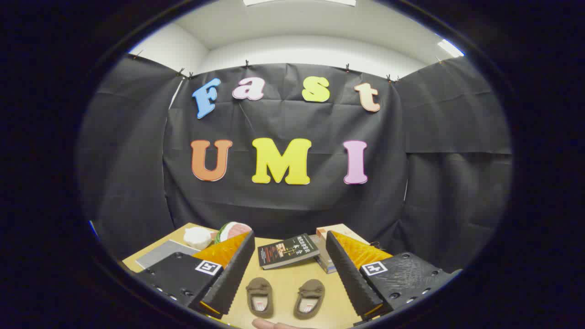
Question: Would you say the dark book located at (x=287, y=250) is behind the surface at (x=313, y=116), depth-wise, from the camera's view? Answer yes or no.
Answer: No.

